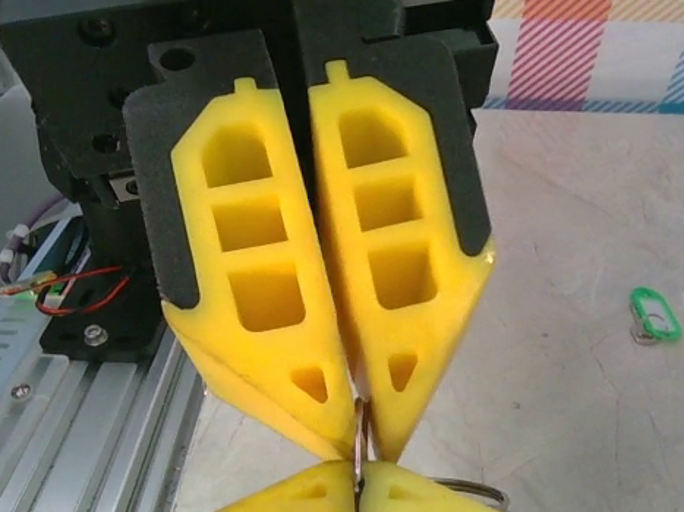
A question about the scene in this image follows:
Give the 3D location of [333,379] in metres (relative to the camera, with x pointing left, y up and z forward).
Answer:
(0.001, -0.019, 0.087)

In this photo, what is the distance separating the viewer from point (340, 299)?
0.319 feet

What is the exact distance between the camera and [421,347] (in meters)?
0.090

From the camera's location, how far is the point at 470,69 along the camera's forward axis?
5.38 inches

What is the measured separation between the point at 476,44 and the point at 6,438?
0.991ft

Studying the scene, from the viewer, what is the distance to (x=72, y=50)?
10.6cm

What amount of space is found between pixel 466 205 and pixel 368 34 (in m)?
0.036

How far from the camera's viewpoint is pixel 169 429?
0.307 metres

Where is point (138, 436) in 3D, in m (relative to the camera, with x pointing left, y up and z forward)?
(0.108, -0.096, 0.301)

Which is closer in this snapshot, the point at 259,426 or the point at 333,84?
the point at 333,84

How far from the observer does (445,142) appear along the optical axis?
98 millimetres

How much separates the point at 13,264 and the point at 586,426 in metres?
0.389

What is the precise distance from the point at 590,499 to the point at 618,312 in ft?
0.464

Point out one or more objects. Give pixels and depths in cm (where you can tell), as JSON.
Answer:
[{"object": "keyring", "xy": [470, 487]}, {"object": "small green tag", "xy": [652, 315], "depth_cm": 36.0}]

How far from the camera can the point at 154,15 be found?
0.106m

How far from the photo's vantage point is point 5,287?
0.367 m

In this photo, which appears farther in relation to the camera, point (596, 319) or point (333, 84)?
point (596, 319)

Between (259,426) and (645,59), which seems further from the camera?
(645,59)
